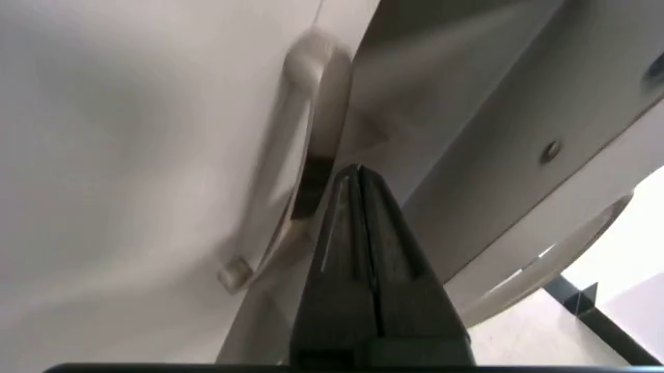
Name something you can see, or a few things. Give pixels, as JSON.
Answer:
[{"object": "handle", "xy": [330, 109]}]

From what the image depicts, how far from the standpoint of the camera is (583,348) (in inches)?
47.37

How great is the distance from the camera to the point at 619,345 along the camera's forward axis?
3.900 ft

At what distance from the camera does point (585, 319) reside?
1270 mm

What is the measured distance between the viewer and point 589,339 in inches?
49.09

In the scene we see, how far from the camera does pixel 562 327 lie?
1251mm

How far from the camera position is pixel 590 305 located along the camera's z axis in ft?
4.158

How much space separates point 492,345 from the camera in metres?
1.099

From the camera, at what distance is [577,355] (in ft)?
3.847
